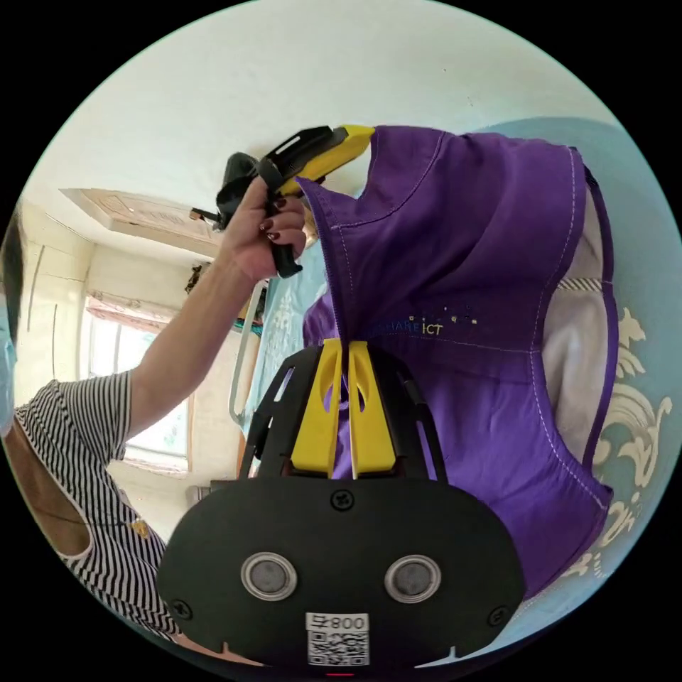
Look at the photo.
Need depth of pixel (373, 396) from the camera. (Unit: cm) It's 8.4 centimetres away.
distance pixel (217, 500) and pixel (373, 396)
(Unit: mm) I'd say 69 millimetres.
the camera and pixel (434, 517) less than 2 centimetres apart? no
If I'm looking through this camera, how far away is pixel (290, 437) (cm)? It's 6.6 centimetres away.
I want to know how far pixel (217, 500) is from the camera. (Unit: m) It's about 0.040 metres away.
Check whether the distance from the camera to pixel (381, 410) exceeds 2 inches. yes
